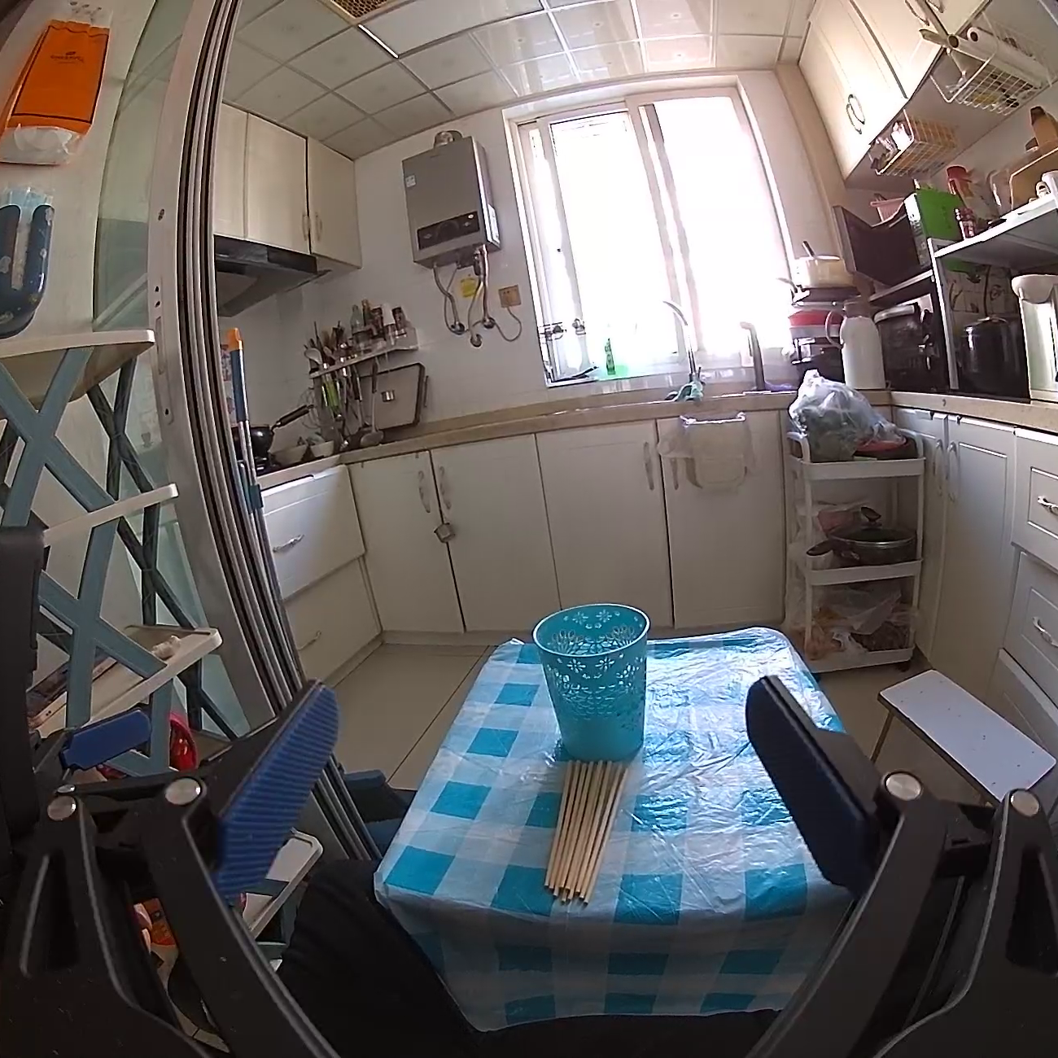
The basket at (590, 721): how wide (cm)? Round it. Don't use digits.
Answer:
Eleven centimetres
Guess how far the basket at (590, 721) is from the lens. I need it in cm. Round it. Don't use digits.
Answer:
Fifty-three centimetres
